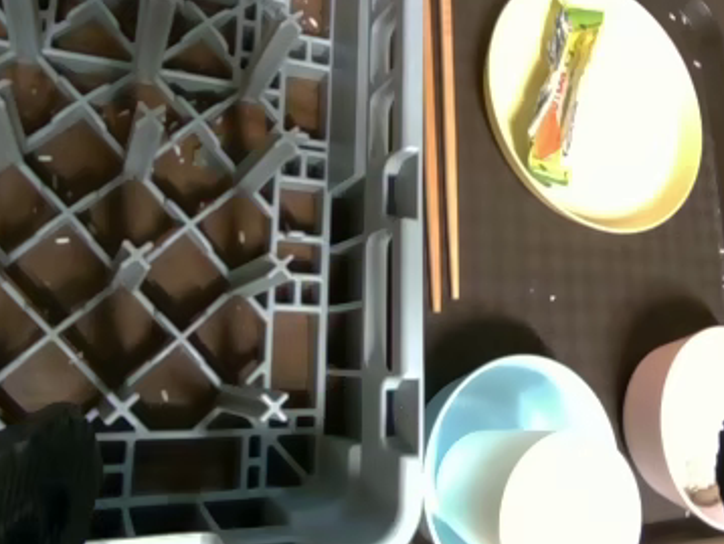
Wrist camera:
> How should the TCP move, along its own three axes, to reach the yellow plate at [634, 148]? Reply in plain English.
It's 6.6 inches to the right, 3.9 inches down and 14.7 inches forward in the gripper's frame.
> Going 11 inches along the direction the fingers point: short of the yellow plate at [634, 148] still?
yes
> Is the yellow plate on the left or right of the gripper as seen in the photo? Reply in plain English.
Easy: right.
